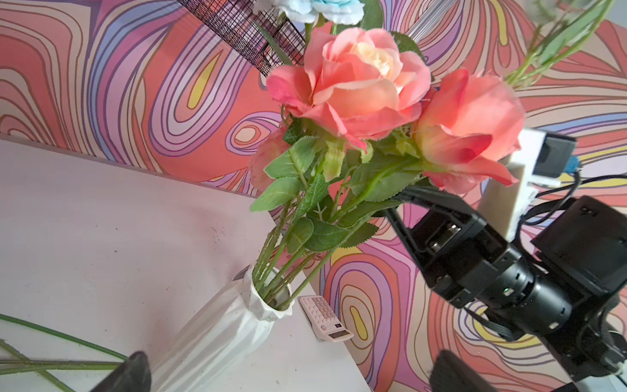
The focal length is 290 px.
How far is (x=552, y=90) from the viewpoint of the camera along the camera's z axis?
0.73 meters

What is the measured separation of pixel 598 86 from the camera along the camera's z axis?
0.69 m

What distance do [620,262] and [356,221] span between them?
0.22 meters

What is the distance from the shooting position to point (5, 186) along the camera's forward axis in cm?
40.9

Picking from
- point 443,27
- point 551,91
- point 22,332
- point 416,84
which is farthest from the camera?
point 443,27

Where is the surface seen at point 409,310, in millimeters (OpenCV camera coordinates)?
(259, 294, 807)

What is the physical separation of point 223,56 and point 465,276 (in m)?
0.63

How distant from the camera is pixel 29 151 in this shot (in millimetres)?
479

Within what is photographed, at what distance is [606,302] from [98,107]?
2.599 ft

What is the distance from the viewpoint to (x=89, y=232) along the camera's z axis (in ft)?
1.51

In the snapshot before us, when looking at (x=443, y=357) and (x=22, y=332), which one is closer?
(x=443, y=357)

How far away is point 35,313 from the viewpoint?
336 millimetres

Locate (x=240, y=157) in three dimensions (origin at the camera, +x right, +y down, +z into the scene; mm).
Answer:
(-231, -110, 890)

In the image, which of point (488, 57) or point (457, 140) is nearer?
point (457, 140)

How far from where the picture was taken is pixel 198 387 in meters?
0.34

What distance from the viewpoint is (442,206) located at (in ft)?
0.85

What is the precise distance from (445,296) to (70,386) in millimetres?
430

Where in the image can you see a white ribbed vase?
(215, 340)
